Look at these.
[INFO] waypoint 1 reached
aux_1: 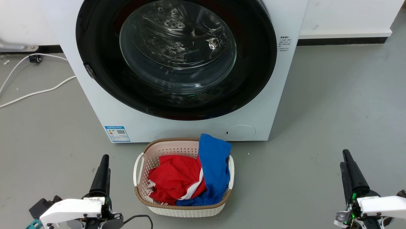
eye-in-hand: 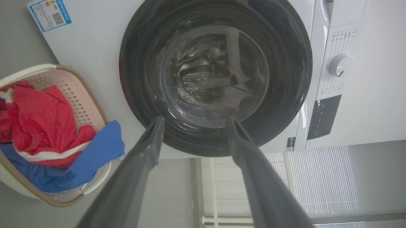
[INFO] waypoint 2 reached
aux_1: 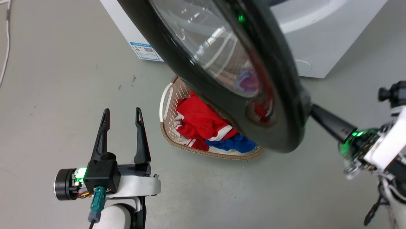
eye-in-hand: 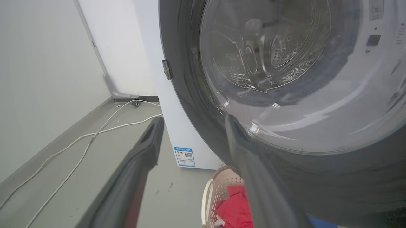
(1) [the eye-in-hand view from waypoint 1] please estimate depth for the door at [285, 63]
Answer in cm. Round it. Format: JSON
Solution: {"estimate_cm": 37}
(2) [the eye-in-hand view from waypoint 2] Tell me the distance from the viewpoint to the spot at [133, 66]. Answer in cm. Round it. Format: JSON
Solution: {"estimate_cm": 107}
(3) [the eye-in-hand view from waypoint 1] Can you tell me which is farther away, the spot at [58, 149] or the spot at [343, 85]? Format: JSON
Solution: {"estimate": "spot at [343, 85]"}
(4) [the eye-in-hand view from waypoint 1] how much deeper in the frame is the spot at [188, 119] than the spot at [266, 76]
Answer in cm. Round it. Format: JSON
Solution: {"estimate_cm": 12}
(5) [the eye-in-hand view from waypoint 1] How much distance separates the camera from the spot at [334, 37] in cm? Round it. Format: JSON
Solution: {"estimate_cm": 36}
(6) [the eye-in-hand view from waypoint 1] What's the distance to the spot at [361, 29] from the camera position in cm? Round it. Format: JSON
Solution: {"estimate_cm": 36}
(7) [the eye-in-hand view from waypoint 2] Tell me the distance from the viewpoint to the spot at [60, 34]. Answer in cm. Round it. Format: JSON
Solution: {"estimate_cm": 80}
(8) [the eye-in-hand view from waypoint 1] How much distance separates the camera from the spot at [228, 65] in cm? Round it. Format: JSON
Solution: {"estimate_cm": 45}
